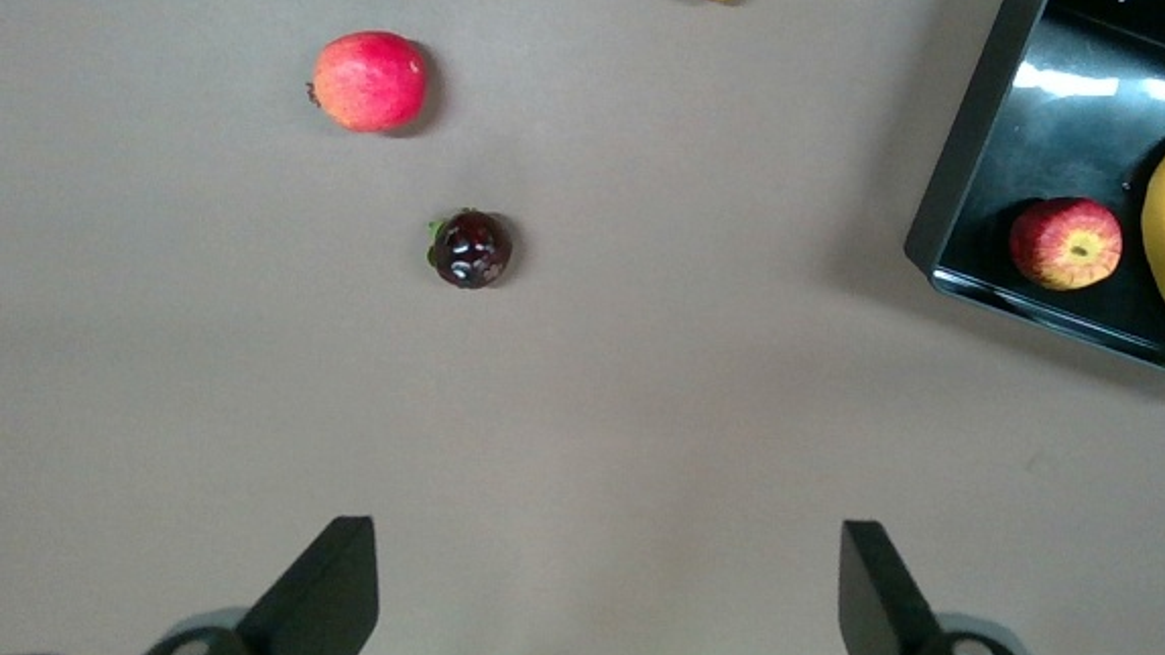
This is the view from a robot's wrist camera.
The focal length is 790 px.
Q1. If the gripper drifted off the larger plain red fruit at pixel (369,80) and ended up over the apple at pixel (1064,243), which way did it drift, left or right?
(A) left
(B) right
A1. (B) right

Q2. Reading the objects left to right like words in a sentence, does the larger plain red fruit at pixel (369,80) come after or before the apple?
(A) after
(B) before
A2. (B) before

